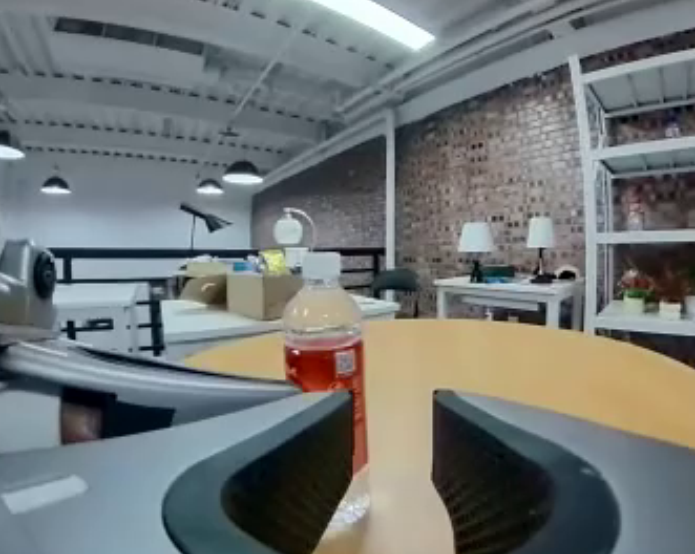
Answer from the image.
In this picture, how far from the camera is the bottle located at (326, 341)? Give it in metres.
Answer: ~0.219 metres
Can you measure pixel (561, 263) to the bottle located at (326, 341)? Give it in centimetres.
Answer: ~230.6 centimetres
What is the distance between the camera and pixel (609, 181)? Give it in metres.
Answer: ~1.549 metres
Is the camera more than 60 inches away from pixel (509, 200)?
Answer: yes
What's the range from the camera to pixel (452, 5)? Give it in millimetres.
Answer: ~1929 millimetres
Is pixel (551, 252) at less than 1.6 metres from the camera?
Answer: no
